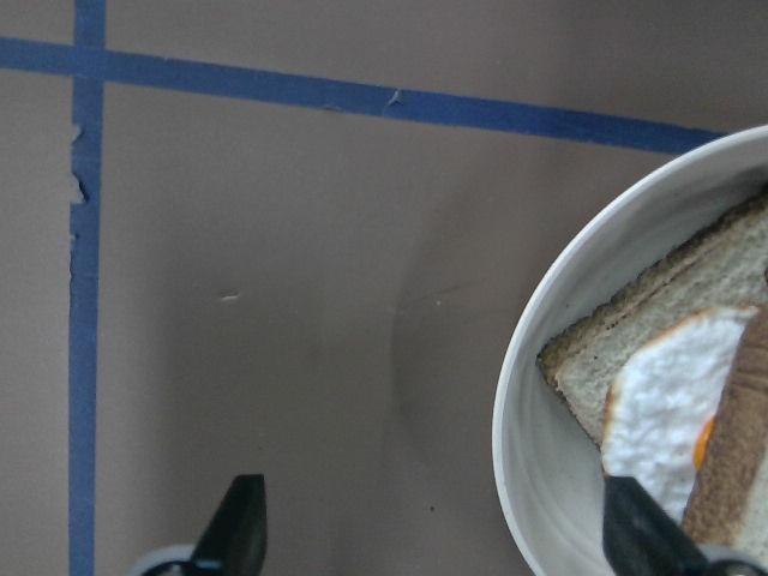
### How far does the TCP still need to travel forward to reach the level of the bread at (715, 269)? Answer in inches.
The bread at (715, 269): 1.1 in.

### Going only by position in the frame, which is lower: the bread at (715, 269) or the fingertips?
The fingertips are lower in the frame.

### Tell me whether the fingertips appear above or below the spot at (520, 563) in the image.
In the image, the fingertips are above the spot at (520, 563).

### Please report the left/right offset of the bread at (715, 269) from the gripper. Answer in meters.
For the bread at (715, 269): 0.096 m right.

